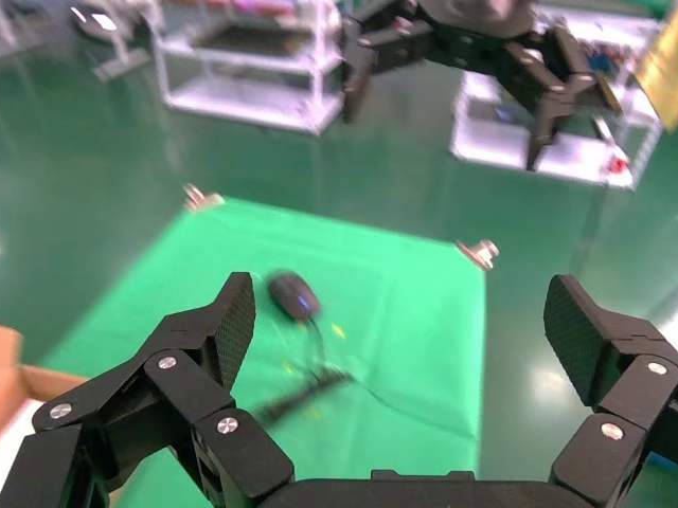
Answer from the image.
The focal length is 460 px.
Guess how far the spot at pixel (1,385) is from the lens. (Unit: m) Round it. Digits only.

0.55

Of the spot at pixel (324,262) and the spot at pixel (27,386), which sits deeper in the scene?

spot at pixel (324,262)

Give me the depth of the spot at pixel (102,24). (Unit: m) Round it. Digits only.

3.20

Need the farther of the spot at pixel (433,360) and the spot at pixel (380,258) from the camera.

spot at pixel (380,258)

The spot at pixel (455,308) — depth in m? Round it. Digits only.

0.71

